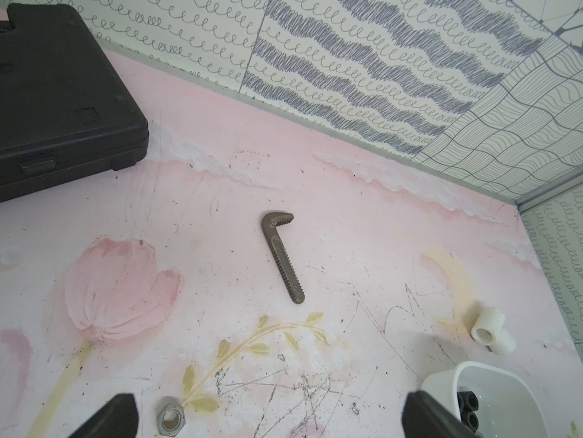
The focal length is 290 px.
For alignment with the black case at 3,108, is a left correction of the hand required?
yes
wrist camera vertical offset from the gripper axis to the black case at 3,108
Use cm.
up 7.6 centimeters
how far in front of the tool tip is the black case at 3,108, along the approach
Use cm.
25.8 centimeters
